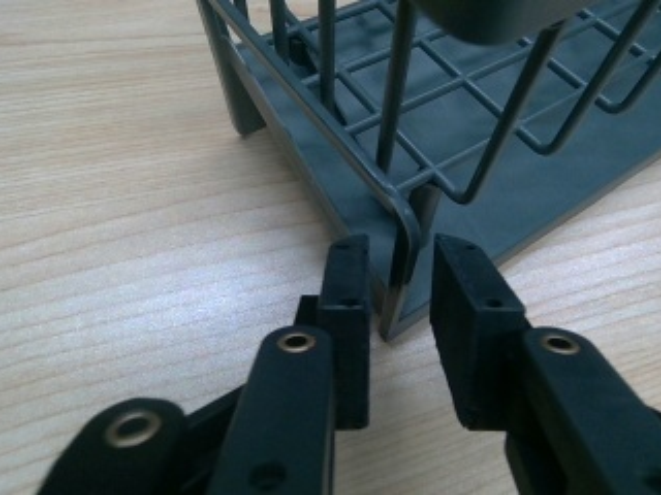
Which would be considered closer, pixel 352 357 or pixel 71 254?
pixel 352 357

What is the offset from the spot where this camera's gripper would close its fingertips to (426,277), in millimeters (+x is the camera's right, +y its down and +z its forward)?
(9, 0, 5)

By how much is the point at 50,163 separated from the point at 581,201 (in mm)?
183

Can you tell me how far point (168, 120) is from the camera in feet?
0.57

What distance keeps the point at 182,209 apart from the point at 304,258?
0.148 ft

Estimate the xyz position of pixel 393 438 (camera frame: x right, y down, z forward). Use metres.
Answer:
(0.017, 0.052, 0.120)

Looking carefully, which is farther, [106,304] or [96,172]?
[96,172]

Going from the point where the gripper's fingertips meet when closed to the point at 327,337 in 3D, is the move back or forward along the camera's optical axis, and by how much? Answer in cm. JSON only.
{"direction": "back", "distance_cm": 4.3}

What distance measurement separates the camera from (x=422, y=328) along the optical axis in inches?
4.89

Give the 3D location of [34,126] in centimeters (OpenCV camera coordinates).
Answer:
(-10.9, -4.4, 17.1)

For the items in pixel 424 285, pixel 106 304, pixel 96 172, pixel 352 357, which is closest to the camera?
pixel 352 357

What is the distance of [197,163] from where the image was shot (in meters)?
0.16

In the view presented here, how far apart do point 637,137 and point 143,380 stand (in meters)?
0.18

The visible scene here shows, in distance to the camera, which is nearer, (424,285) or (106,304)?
(424,285)

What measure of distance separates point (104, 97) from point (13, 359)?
102 mm

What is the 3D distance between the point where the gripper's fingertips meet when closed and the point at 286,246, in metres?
0.05

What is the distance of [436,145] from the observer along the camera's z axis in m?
0.14

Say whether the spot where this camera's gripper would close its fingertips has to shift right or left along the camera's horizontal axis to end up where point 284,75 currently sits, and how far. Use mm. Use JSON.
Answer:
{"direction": "left", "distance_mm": 25}

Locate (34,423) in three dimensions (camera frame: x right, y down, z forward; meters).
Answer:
(-0.078, 0.047, 0.122)

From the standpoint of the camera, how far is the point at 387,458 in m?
0.12

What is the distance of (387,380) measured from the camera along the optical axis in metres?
0.13

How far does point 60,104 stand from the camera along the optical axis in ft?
0.58

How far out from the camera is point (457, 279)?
0.08 meters

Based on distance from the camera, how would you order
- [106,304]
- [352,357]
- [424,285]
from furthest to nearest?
[106,304] → [424,285] → [352,357]

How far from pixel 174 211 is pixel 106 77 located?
73mm

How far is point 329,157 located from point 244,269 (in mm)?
45

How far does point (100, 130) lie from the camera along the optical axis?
170 millimetres
